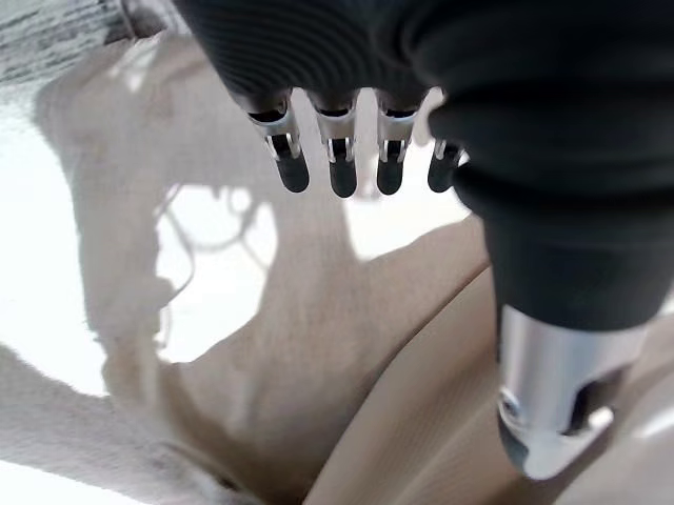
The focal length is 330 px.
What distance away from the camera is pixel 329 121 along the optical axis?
14.9 centimetres

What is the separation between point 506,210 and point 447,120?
2.1 centimetres

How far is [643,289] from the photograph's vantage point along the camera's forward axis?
6.0 cm

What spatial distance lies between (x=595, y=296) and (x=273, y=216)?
0.28m

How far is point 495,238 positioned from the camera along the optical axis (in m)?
0.07

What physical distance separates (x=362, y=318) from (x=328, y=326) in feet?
0.11

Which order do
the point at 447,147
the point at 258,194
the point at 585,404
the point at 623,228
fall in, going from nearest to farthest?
the point at 623,228 → the point at 585,404 → the point at 447,147 → the point at 258,194

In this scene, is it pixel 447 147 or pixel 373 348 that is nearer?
pixel 447 147

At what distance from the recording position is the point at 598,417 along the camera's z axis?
0.260 ft

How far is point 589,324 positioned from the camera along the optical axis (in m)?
0.07

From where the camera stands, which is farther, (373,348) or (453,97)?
(373,348)

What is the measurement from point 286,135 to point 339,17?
0.273 ft

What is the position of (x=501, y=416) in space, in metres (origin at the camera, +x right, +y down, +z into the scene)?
(0.046, 0.042, 0.096)

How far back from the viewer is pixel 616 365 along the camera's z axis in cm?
7.0

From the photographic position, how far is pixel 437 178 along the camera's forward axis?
0.18 m

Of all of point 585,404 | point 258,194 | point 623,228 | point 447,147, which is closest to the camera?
point 623,228

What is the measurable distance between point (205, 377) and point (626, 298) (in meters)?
0.33

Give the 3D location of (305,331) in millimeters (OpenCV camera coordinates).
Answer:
(-37, 58, 315)

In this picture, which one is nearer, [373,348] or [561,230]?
[561,230]

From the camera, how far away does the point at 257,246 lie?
31.2 centimetres

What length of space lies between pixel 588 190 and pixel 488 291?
0.813ft

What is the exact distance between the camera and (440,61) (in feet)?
0.19

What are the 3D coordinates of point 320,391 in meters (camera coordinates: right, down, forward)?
(-0.023, 0.117, 0.317)
